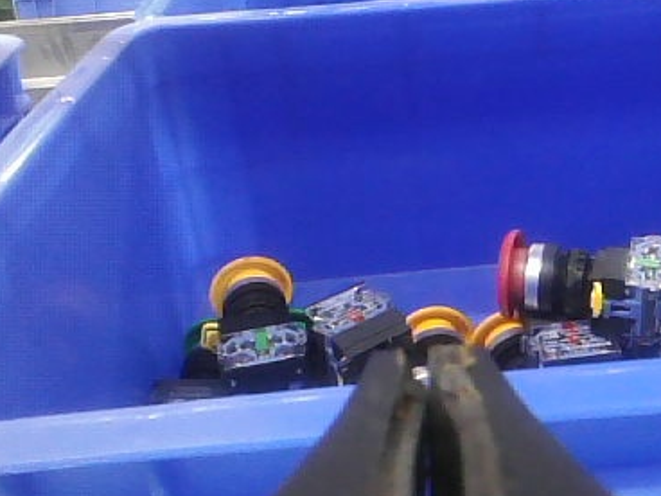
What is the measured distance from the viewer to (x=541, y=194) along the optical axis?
1.592 feet

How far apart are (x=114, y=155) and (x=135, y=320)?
0.239 ft

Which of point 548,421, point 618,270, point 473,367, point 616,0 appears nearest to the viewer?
point 473,367

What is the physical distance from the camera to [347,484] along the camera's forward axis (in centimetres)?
8.2

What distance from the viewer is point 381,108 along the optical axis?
464 millimetres

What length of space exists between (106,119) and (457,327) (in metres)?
0.18

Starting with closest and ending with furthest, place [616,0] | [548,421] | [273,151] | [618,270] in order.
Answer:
1. [548,421]
2. [618,270]
3. [616,0]
4. [273,151]

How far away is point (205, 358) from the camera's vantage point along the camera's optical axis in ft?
1.34

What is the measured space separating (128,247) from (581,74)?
243 millimetres

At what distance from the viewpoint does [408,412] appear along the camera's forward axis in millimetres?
105

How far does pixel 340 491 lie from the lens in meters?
0.08

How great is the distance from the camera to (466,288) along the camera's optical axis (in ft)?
1.61

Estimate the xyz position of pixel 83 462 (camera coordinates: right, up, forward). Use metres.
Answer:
(-0.046, -0.041, 0.177)

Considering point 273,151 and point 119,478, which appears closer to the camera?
point 119,478

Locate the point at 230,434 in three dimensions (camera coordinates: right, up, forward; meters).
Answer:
(-0.019, -0.036, 0.176)

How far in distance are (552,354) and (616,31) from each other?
0.18 meters

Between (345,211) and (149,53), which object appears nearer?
(149,53)

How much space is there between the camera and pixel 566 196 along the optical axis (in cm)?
48.5

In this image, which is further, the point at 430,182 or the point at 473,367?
the point at 430,182

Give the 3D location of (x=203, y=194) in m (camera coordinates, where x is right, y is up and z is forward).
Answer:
(-0.069, 0.029, 0.491)

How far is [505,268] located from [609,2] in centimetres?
16.3

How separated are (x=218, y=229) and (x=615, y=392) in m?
0.36

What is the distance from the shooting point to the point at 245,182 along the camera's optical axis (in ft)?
1.60
